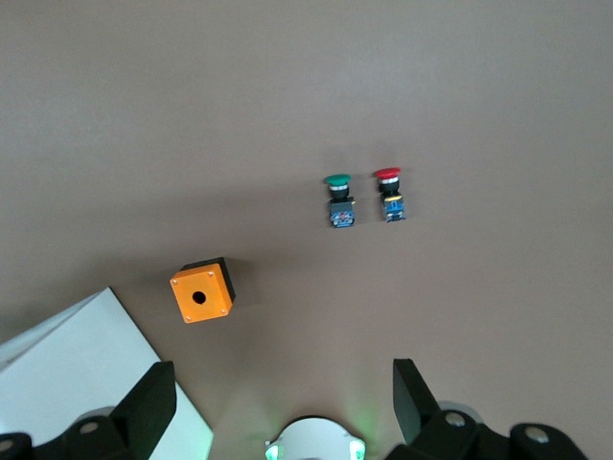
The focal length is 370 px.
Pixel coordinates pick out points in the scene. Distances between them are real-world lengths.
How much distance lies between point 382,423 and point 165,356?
0.432m

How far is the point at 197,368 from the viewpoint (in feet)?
2.247

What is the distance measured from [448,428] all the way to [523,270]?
0.609 meters

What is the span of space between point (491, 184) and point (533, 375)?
1.222ft

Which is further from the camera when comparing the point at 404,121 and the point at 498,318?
the point at 498,318

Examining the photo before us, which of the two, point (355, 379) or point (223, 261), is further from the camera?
point (355, 379)

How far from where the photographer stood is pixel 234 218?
0.604m

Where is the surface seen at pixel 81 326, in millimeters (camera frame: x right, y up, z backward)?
(-333, -139, -539)

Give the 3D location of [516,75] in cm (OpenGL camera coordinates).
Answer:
(30.2, 22.7, -53.3)

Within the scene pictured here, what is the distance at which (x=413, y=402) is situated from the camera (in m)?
0.119

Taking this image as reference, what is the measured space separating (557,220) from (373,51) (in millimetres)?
397

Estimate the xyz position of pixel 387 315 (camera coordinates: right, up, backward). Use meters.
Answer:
(0.137, -0.147, -0.646)

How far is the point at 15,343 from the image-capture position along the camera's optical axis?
57.6 centimetres

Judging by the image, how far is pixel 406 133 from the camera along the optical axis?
56.1cm

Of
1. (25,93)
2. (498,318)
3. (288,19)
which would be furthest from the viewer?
(498,318)

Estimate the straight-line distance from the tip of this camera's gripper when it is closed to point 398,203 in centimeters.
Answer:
43.1

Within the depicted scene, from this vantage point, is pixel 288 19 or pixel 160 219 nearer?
pixel 288 19

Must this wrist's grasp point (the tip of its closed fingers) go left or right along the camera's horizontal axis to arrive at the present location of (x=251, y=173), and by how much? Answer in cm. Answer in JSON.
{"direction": "left", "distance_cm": 7.9}

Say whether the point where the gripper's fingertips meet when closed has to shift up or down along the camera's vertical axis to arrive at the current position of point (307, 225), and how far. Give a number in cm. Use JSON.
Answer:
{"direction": "up", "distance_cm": 6.9}

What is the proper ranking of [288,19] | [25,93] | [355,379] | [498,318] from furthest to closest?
[355,379] > [498,318] > [25,93] > [288,19]

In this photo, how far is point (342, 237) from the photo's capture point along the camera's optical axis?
609 mm

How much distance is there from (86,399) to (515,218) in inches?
26.84

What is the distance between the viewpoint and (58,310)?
0.656 meters

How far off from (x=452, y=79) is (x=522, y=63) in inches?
3.94

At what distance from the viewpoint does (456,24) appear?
1.695 feet

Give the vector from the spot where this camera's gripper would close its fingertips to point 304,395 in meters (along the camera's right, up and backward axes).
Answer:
(0.002, -0.249, -0.533)

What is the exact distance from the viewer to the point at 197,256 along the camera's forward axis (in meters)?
0.624
